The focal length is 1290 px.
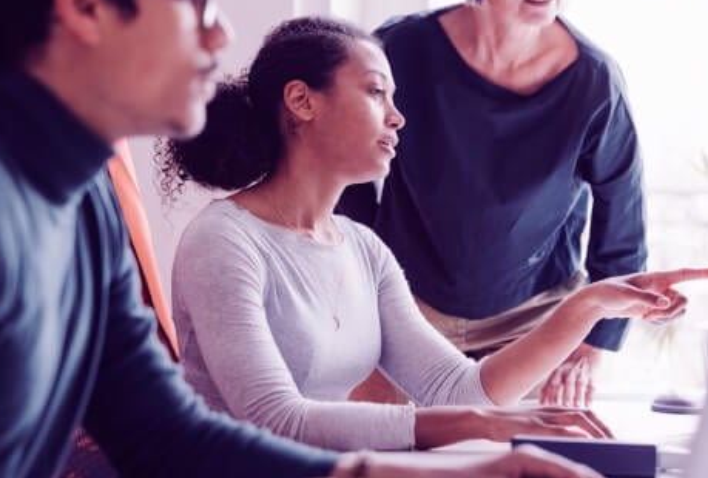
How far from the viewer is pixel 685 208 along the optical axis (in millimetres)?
3082

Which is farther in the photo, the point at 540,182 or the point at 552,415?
the point at 540,182

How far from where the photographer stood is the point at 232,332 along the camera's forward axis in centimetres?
169

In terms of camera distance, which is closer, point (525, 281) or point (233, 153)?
point (233, 153)

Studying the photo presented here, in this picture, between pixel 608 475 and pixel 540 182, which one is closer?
pixel 608 475

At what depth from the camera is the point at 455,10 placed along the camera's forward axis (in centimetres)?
267

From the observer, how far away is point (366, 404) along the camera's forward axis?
5.32ft

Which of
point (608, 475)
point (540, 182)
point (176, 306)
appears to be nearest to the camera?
point (608, 475)

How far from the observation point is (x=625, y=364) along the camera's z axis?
3.15 m

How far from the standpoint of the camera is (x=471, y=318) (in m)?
2.58

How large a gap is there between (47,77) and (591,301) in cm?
107

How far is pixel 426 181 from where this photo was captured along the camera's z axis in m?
2.56

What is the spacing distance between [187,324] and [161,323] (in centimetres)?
11

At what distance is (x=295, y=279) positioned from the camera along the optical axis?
74.6 inches

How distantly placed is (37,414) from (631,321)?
178 cm

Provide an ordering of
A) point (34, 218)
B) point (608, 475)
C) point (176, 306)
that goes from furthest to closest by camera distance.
point (176, 306), point (608, 475), point (34, 218)

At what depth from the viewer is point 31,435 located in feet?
3.72

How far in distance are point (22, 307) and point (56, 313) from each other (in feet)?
0.34

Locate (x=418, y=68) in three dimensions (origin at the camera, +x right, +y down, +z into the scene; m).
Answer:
(0.13, -0.34, 2.58)

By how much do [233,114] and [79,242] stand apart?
2.77ft

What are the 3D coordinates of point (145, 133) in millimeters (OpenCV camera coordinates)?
(-186, -95, 1155)

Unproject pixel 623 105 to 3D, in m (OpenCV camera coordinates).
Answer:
(0.55, -0.27, 2.61)

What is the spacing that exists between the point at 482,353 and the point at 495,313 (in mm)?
86
